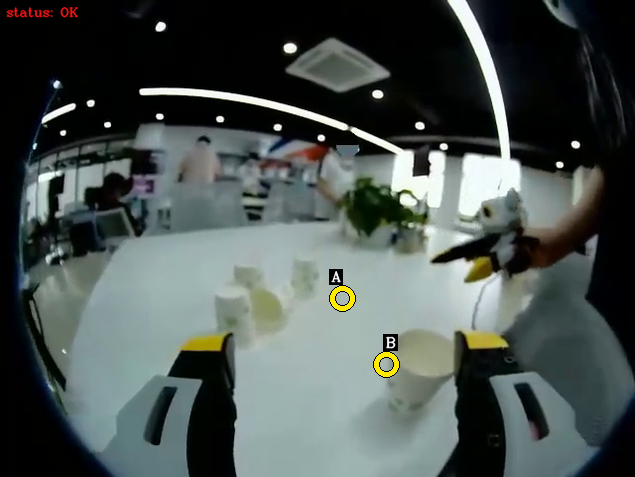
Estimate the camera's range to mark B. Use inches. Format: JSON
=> {"estimate_in": 10.4}
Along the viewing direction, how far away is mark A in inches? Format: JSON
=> {"estimate_in": 17.8}
